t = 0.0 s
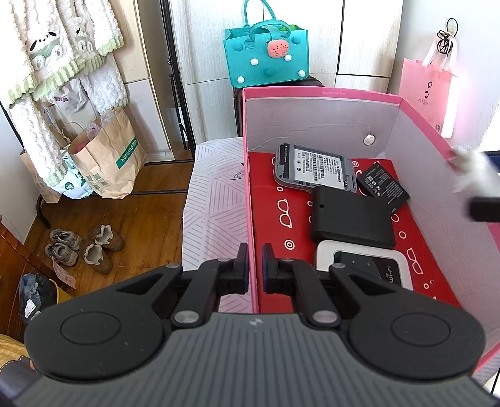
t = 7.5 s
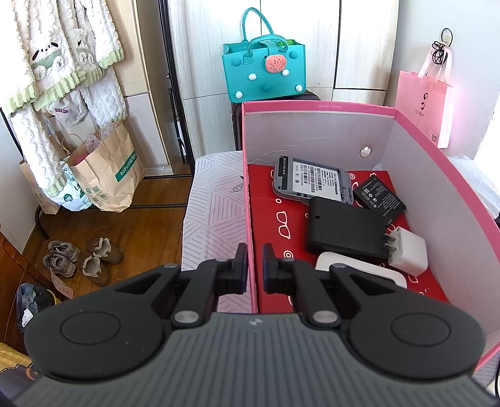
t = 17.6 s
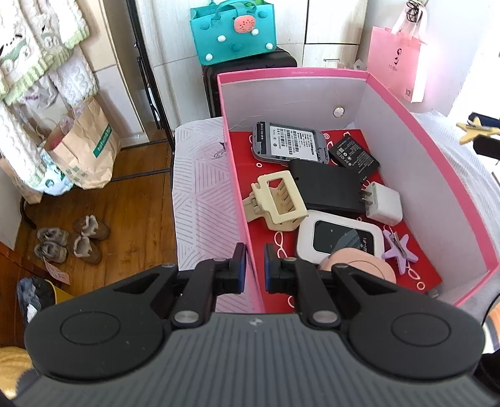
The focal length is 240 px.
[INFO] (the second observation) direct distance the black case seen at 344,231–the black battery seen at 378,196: 88 millimeters.
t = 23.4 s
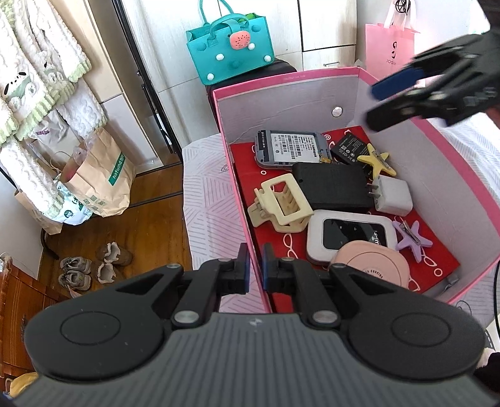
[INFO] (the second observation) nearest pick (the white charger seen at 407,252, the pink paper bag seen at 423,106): The white charger.
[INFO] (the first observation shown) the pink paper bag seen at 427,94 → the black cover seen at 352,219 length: 912 millimeters.
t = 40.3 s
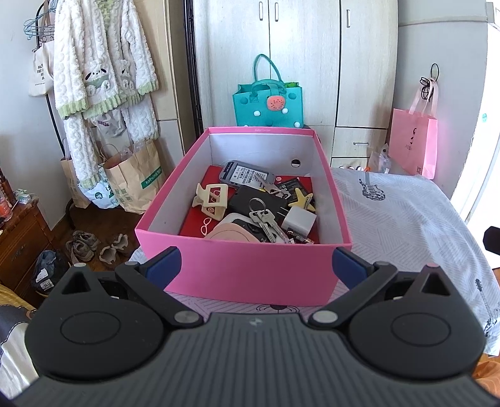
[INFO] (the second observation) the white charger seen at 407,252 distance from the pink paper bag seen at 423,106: 881 millimeters.
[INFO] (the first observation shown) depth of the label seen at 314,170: 259 millimeters.
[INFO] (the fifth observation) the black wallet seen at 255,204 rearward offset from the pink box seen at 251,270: 149 millimeters.
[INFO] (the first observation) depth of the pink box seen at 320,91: 238 millimeters.
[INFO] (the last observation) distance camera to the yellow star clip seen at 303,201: 379 millimeters.
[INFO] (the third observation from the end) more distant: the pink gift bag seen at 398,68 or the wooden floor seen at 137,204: The wooden floor.
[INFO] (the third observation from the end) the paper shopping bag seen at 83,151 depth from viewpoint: 760 millimeters.
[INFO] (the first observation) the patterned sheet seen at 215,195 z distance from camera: 279 millimeters.
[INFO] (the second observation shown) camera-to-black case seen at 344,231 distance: 216 millimeters.
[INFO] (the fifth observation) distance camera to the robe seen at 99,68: 697 millimeters.
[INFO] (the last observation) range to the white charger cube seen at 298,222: 333 millimeters.
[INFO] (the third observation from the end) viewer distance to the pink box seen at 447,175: 170 millimeters.
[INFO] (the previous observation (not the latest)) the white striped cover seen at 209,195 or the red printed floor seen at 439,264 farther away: The white striped cover.
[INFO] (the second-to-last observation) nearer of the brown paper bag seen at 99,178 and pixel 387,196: Pixel 387,196.
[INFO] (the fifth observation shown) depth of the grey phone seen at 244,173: 439 millimeters.
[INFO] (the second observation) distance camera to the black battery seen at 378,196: 261 millimeters.
